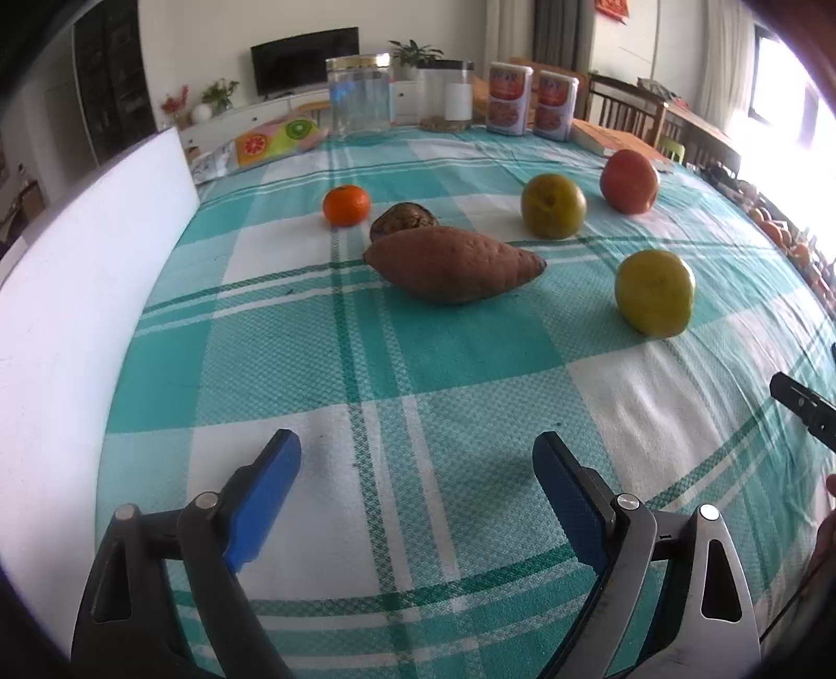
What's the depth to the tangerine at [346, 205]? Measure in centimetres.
Somewhere near 20.6 centimetres.

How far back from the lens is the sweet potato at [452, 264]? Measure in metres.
0.145 metres.

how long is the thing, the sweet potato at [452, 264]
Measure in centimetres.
8.2 centimetres or so.

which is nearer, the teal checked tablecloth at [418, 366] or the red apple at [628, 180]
The teal checked tablecloth, by the look of it.

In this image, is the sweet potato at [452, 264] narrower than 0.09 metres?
yep

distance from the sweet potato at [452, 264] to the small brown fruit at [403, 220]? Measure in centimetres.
Around 5.3 centimetres, point to point.

